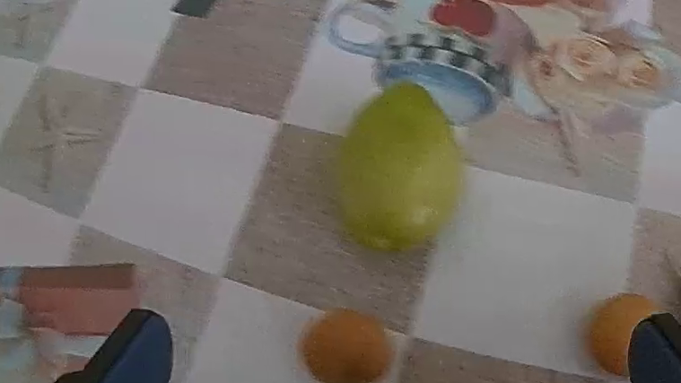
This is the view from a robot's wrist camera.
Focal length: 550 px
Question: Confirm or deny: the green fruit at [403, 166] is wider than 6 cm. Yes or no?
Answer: No.

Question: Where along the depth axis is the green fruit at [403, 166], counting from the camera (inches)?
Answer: 6.2

